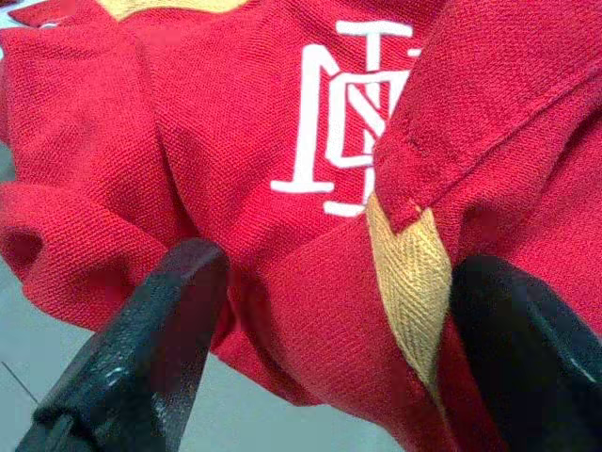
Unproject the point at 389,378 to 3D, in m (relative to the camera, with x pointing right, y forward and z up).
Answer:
(0.018, 0.083, -0.033)

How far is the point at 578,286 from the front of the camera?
0.10 meters

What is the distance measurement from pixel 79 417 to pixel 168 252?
4.0cm

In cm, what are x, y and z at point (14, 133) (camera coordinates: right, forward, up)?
(-10.4, 13.7, 3.2)

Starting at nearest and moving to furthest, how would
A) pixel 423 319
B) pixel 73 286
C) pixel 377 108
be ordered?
pixel 423 319 → pixel 73 286 → pixel 377 108

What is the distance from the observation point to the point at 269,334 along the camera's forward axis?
112 millimetres

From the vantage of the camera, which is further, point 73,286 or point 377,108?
point 377,108

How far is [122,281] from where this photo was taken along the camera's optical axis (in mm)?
116

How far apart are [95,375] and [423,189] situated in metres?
0.07

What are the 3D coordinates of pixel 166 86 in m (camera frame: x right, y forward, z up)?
(-0.047, 0.129, 0.046)

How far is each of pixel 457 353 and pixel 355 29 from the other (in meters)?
0.11

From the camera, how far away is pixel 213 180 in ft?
0.39

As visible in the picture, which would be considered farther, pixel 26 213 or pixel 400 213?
pixel 26 213

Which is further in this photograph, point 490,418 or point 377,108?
point 377,108

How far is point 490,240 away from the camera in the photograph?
0.287 feet

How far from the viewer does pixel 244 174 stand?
0.393 feet

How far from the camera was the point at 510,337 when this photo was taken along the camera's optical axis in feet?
0.23

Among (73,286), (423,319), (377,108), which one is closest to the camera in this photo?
(423,319)

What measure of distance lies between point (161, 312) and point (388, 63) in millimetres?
113

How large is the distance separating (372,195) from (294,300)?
0.04 metres

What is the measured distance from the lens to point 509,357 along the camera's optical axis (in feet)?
0.24

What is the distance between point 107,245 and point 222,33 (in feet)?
0.30

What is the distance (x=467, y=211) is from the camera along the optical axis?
0.08 meters
